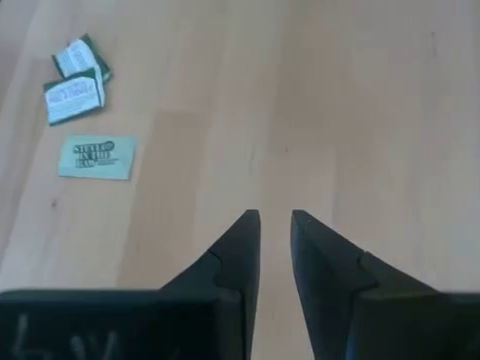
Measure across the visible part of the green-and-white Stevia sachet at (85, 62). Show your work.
Real size ≈ 3.6 cm
Endpoints: (64, 77), (99, 54)
Size in pixels = sqrt((99 - 64)^2 + (77 - 54)^2) = 42 px
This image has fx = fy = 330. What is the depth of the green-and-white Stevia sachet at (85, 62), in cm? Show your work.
Depth = focal length * real size / size in pixels = 330 * 3.6 / 42 = 28.3 cm
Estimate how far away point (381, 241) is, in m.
0.205
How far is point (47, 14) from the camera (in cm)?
30.1
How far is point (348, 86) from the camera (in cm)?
23.8
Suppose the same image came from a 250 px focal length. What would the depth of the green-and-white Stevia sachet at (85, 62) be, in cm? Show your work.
Depth = focal length * real size / size in pixels = 250 * 3.6 / 42 = 21.4 cm
